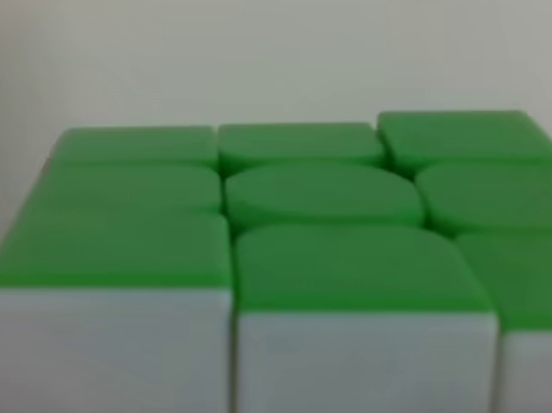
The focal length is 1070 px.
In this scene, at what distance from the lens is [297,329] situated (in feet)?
0.233

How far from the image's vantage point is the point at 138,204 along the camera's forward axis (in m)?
0.088

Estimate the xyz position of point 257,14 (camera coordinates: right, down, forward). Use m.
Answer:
(-0.004, -0.040, 0.223)

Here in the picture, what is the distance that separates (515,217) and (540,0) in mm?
147

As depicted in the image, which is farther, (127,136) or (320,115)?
(320,115)

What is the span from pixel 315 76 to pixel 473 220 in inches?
5.54

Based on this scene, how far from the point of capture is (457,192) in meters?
0.095

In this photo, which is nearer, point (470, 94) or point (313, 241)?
point (313, 241)

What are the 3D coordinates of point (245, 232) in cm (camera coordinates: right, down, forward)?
(-0.3, 0.2, 8.7)

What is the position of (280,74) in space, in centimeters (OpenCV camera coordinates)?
(0.1, -2.8, 22.6)

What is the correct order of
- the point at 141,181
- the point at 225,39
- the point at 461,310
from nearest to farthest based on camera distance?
the point at 461,310 < the point at 141,181 < the point at 225,39

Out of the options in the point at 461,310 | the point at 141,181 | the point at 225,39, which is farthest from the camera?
the point at 225,39

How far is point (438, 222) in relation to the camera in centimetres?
9.0

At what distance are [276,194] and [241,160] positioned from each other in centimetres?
1.3

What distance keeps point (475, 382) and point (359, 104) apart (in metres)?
0.158

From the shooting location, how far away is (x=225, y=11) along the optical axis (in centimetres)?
22.3

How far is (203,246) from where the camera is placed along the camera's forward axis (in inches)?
3.09

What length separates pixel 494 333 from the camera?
72mm

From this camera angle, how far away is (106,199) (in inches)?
3.52

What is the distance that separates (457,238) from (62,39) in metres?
0.153

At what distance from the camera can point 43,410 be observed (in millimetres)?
73

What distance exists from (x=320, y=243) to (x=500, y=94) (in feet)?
0.509

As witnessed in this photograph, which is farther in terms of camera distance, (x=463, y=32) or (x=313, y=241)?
(x=463, y=32)
